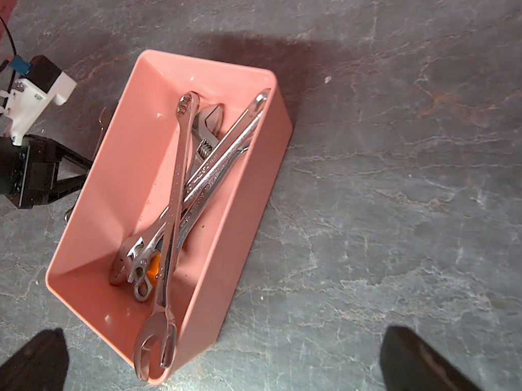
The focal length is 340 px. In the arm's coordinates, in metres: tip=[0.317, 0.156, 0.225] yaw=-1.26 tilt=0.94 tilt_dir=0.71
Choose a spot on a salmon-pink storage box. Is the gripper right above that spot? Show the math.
Salmon-pink storage box: at (121, 203)
Going straight down, the gripper lands at: (347, 319)
Gap right in the image ≈ -0.213 m
Gap up in the image ≈ 0.103 m
Image right, in the arm's axes = (cos(yaw), sin(yaw)) = (cos(-1.26), sin(-1.26)) = (0.306, -0.952)
Image up, in the arm's axes = (-sin(yaw), cos(yaw)) = (0.952, 0.306)
Move = gap right * image right + gap up * image up = -0.213 * (0.306, -0.952) + 0.103 * (0.952, 0.306) = (0.033, 0.234) m
Goal = tip + move = (0.317, 0.156) + (0.033, 0.234) = (0.350, 0.390) m
Length of the move = sqrt(0.033^2 + 0.234^2) = 0.236 m
Lined up (within 0.02 m)? 0.236 >= 0.02, so no
